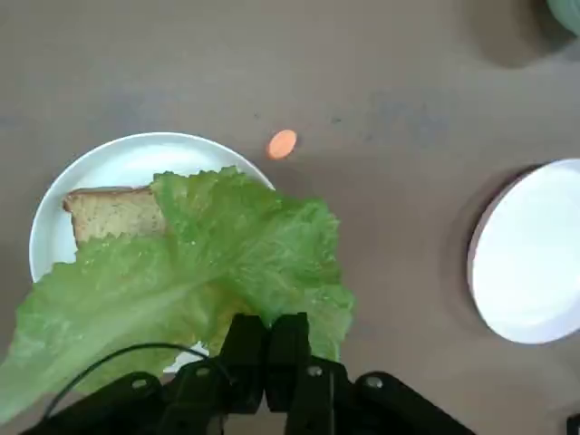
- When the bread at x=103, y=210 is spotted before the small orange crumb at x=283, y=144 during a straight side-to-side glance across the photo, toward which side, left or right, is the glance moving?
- Right
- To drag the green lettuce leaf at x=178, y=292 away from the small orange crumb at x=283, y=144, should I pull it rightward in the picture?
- No
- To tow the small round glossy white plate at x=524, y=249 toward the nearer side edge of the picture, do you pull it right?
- Yes
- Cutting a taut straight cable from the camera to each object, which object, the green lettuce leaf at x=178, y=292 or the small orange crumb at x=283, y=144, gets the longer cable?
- The small orange crumb
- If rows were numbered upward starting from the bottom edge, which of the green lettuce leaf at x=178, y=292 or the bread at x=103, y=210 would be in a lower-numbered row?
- The green lettuce leaf
